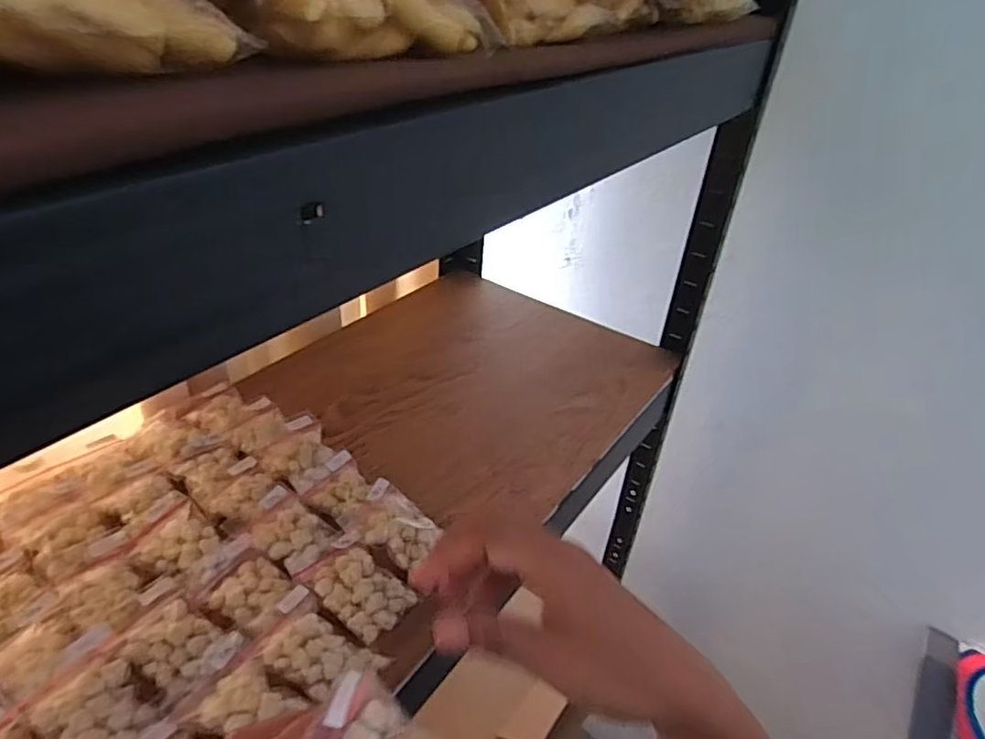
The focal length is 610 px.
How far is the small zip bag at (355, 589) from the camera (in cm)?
36.6
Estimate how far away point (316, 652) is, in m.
0.32
